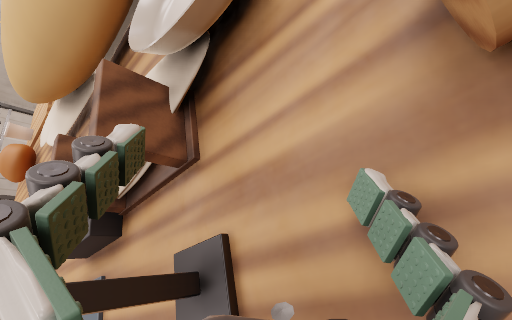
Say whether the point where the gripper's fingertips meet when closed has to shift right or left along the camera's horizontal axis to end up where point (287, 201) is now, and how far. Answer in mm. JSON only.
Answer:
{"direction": "right", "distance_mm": 26}

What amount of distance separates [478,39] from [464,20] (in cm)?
1.2

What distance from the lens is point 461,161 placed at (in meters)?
0.14

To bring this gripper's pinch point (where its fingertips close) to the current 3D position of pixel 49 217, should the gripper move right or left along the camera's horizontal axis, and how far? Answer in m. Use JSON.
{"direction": "left", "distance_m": 0.056}

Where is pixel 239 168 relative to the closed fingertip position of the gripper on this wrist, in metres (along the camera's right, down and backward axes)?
(-0.014, 0.005, -0.104)

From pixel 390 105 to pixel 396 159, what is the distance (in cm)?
3.5

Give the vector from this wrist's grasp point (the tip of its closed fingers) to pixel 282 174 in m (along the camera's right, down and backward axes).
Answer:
(0.023, 0.008, -0.067)

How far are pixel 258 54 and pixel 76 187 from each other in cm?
22.4

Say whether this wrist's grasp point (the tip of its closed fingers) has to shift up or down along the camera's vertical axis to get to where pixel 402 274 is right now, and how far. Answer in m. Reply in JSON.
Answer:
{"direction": "down", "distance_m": 0.041}

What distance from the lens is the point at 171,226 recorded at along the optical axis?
12.43 inches

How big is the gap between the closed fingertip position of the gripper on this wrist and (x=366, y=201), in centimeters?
6.2

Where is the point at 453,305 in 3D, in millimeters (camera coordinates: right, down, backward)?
(56, 41, -77)

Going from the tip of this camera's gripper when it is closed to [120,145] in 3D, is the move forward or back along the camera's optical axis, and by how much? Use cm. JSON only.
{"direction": "back", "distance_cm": 3.2}

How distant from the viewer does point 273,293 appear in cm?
19.8

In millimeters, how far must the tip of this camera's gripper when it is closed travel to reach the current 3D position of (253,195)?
89

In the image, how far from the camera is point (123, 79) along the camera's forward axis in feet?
0.94

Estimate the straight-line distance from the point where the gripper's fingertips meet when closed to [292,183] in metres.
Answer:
0.07

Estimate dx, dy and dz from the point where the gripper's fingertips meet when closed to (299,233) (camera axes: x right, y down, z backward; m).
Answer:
(0.033, 0.049, -0.044)

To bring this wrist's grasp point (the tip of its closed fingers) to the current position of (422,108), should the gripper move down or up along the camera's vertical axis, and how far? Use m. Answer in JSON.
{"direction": "up", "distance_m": 0.033}

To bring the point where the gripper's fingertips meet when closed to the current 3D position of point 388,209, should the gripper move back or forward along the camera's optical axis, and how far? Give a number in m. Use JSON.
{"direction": "back", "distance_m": 0.030}
